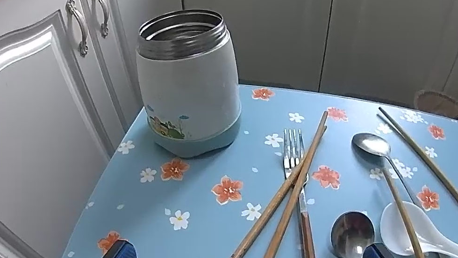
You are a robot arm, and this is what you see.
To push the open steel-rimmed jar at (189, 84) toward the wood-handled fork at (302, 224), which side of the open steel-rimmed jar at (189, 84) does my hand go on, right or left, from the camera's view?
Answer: left
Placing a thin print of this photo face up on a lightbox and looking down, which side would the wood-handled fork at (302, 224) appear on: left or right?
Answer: right
